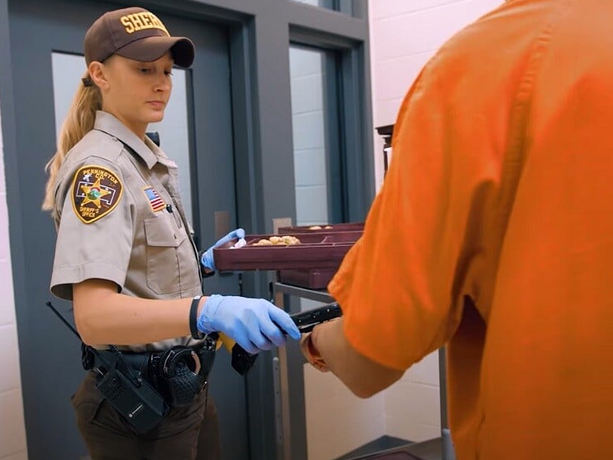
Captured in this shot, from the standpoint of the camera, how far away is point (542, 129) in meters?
0.50

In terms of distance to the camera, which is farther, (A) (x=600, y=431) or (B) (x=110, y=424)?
(B) (x=110, y=424)

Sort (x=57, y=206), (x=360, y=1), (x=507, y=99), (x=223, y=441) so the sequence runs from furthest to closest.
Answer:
(x=360, y=1) → (x=223, y=441) → (x=57, y=206) → (x=507, y=99)

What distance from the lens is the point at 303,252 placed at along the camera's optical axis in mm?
1237

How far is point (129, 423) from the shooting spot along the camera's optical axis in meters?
1.13

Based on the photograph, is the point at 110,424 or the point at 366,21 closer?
the point at 110,424

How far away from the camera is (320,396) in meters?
2.44

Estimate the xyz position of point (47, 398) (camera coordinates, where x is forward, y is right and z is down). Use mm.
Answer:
(1647, -773, 502)

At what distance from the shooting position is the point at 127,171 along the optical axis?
111cm

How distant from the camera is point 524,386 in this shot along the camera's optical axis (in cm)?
55

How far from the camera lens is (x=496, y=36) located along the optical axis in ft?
1.77

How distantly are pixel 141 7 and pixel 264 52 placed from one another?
0.48 metres

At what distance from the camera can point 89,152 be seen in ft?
3.50

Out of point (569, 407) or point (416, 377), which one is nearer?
point (569, 407)

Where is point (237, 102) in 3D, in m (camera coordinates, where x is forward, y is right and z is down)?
(2.14, -0.27, -0.49)

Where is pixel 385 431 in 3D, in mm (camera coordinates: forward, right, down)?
(2715, 374, 962)

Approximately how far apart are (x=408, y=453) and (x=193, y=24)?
1.66 metres

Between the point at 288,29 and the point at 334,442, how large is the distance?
69.0 inches

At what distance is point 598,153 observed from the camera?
1.65ft

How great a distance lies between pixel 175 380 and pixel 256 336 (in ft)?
0.89

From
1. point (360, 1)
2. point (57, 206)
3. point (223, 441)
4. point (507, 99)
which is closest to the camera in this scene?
point (507, 99)

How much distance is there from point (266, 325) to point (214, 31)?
4.84 ft

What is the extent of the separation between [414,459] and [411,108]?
1.52m
